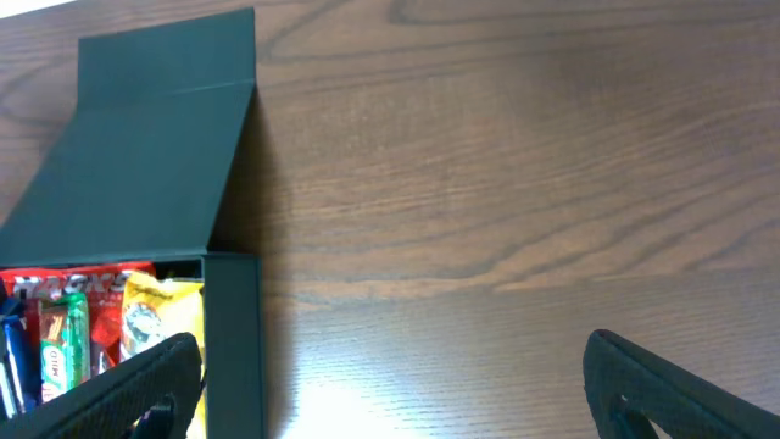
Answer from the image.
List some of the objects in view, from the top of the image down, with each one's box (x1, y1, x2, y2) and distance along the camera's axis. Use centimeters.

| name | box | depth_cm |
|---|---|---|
| dark green box | [0, 9, 264, 438] | 33.7 |
| red snack bag | [0, 262, 155, 376] | 33.1 |
| yellow snack bag | [121, 272, 206, 439] | 28.8 |

